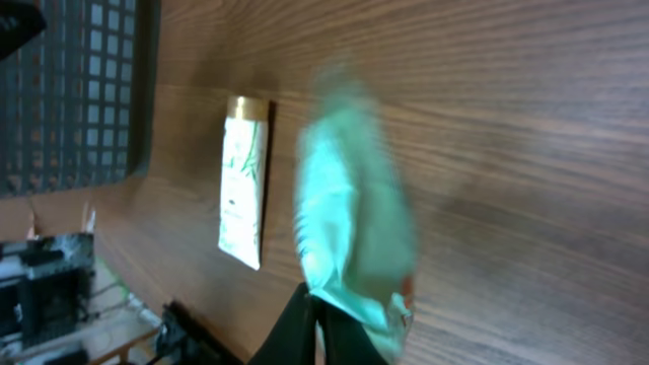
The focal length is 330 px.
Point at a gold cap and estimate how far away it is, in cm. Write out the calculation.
Location: (246, 107)
Endpoints: (227, 105), (268, 111)
Size in pixels = √((268 − 227)² + (111 − 105)²) = 41 px
Physical size ≈ 4.6 cm
Depth = focal length × physical size / size in pixels = 330 × 4.6 / 41 = 37.0 cm
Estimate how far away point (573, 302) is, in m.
0.221
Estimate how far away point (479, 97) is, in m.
0.253
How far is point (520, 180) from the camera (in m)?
0.238
